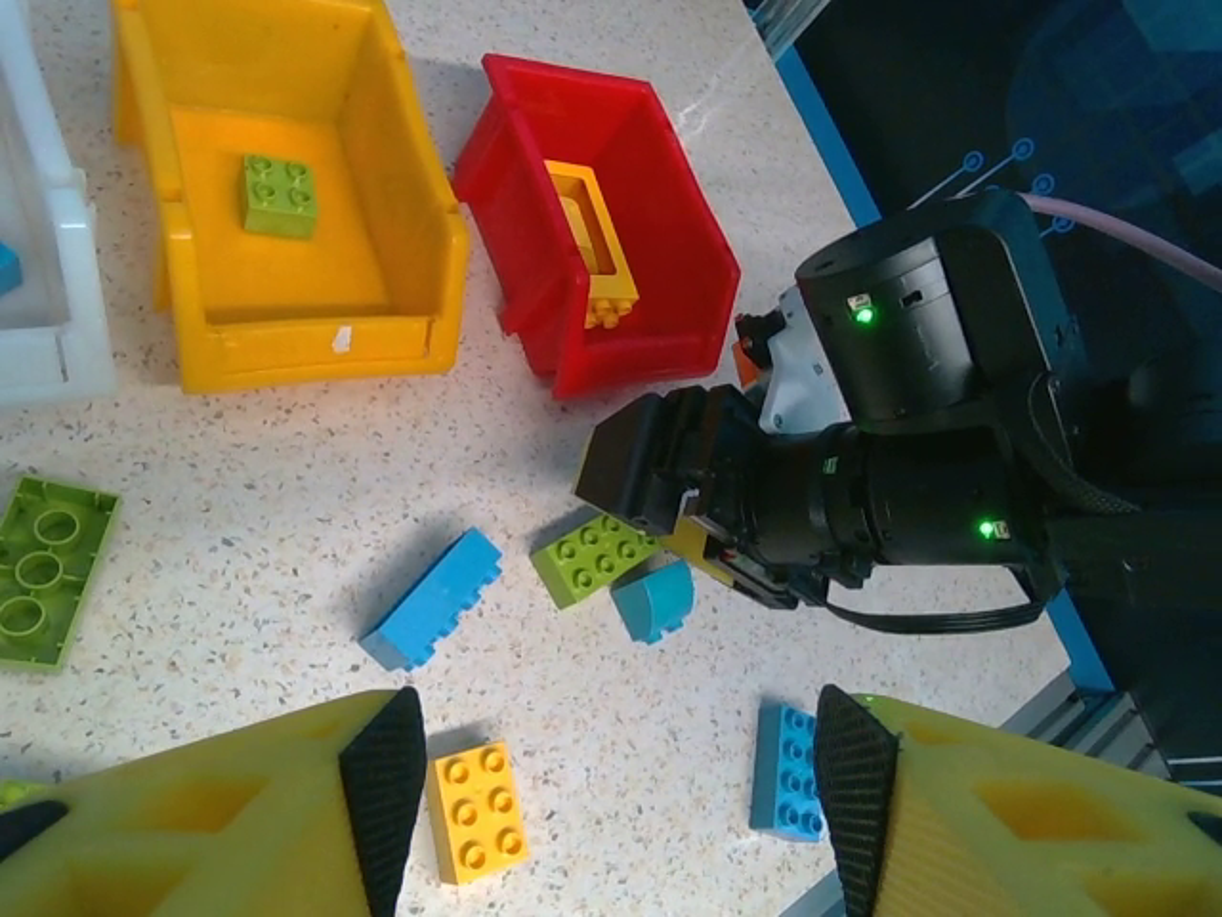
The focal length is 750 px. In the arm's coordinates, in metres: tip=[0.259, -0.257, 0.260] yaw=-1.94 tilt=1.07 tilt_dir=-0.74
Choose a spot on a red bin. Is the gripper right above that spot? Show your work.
Red bin: at (604, 123)
Spot straight below the gripper: (264, 805)
Gap right in the picture ≈ 0.106 m
Gap up in the picture ≈ 0.387 m
Picture right, in the arm's axes = (cos(yaw), sin(yaw)) = (cos(-1.94), sin(-1.94)) = (-0.361, -0.933)
Picture up, in the arm's axes = (-sin(yaw), cos(yaw)) = (0.933, -0.361)
Move = gap right × picture right + gap up × picture up = 0.106 × (-0.361, -0.933) + 0.387 × (0.933, -0.361) = (0.323, -0.239) m
Target = tip + move = (0.259, -0.257) + (0.323, -0.239) = (0.582, -0.496) m
Length of the move = √(0.323² + (-0.239)²) = 0.402 m
Lined up (within 0.02 m)? 0.402 ≥ 0.02, so no
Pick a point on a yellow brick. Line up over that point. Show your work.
Yellow brick: at (472, 793)
Spot straight below the gripper: (264, 805)
Gap right in the picture ≈ 0.076 m
Gap up in the picture ≈ 0.007 m
Picture right, in the arm's axes = (cos(yaw), sin(yaw)) = (cos(-1.94), sin(-1.94)) = (-0.361, -0.933)
Picture up, in the arm's axes = (-sin(yaw), cos(yaw)) = (0.933, -0.361)
Move = gap right × picture right + gap up × picture up = 0.076 × (-0.361, -0.933) + 0.007 × (0.933, -0.361) = (-0.021, -0.073) m
Target = tip + move = (0.259, -0.257) + (-0.021, -0.073) = (0.238, -0.330) m
Length of the move = √((-0.021)² + (-0.073)²) = 0.076 m
Lined up before the move (within 0.02 m)? 0.076 ≥ 0.02, so no
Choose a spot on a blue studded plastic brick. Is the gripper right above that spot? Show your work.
Blue studded plastic brick: at (405, 639)
Spot straight below the gripper: (264, 805)
Gap right in the picture ≈ 0.036 m
Gap up in the picture ≈ 0.062 m
Picture right, in the arm's axes = (cos(yaw), sin(yaw)) = (cos(-1.94), sin(-1.94)) = (-0.361, -0.933)
Picture up, in the arm's axes = (-sin(yaw), cos(yaw)) = (0.933, -0.361)
Move = gap right × picture right + gap up × picture up = 0.036 × (-0.361, -0.933) + 0.062 × (0.933, -0.361) = (0.045, -0.056) m
Target = tip + move = (0.259, -0.257) + (0.045, -0.056) = (0.304, -0.313) m
Length of the move = √(0.045² + (-0.056)²) = 0.072 m
Lined up (within 0.02 m)? 0.072 ≥ 0.02, so no
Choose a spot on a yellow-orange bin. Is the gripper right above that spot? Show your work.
Yellow-orange bin: at (222, 81)
Spot straight below the gripper: (264, 805)
Gap right in the picture ≈ -0.093 m
Gap up in the picture ≈ 0.317 m
Picture right, in the arm's axes = (cos(yaw), sin(yaw)) = (cos(-1.94), sin(-1.94)) = (-0.361, -0.933)
Picture up, in the arm's axes = (-sin(yaw), cos(yaw)) = (0.933, -0.361)
Move = gap right × picture right + gap up × picture up = -0.093 × (-0.361, -0.933) + 0.317 × (0.933, -0.361) = (0.329, -0.028) m
Target = tip + move = (0.259, -0.257) + (0.329, -0.028) = (0.588, -0.285) m
Length of the move = √(0.329² + (-0.028)²) = 0.330 m
Lined up (within 0.02 m)? 0.330 ≥ 0.02, so no
